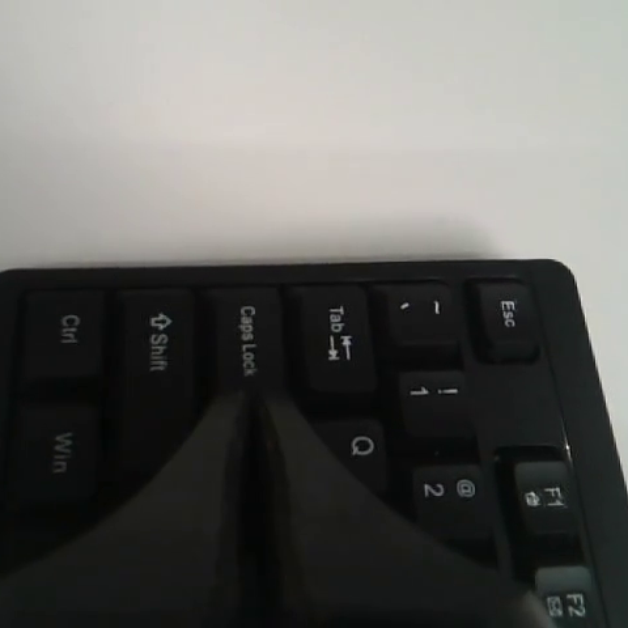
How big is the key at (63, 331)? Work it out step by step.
True size ~ 1.9 cm
Edge pixels: (63, 292), (63, 377)
Size in the image = 377 - 292 = 85 px
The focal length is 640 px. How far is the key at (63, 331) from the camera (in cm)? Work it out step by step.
Depth = focal length * true size / size in the image = 640 * 1.9 / 85 = 14.3 cm
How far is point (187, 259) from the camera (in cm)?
16.1
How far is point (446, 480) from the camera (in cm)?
12.6
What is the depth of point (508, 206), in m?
0.174
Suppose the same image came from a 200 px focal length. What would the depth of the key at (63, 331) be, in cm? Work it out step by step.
Depth = focal length * true size / size in the image = 200 * 1.9 / 85 = 4.5 cm
